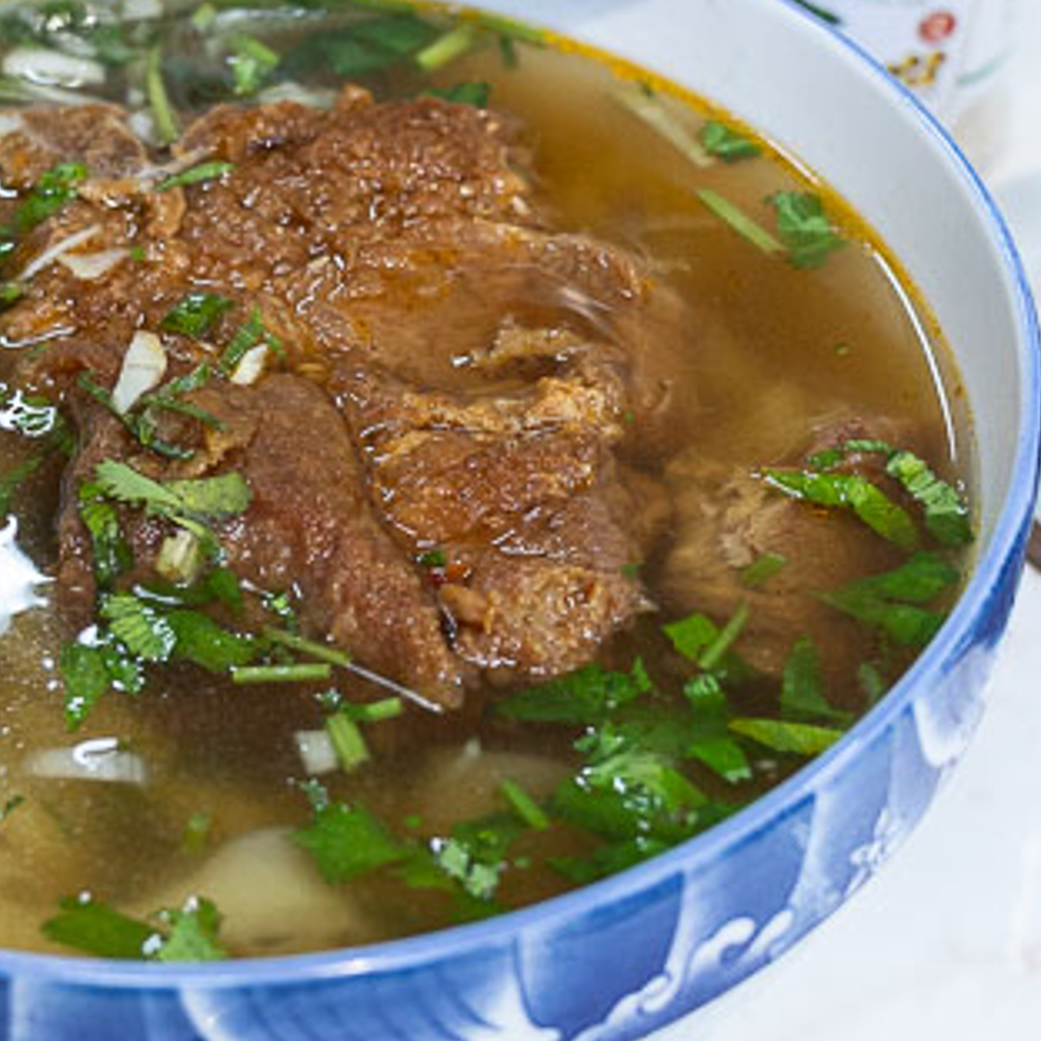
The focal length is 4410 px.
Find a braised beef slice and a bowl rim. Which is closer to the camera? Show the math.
Braised beef slice: at (378, 368), depth ≈ 58.8 cm
Bowl rim: at (238, 969), depth ≈ 47.7 cm
Comparison: 47.7 < 58.8
Closer: bowl rim
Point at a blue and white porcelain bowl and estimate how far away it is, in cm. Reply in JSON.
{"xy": [281, 1012], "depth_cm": 47.9}
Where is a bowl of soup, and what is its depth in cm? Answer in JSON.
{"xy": [188, 532], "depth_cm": 55.8}
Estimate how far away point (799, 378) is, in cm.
58.6
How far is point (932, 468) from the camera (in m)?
0.57
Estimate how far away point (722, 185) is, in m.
0.61
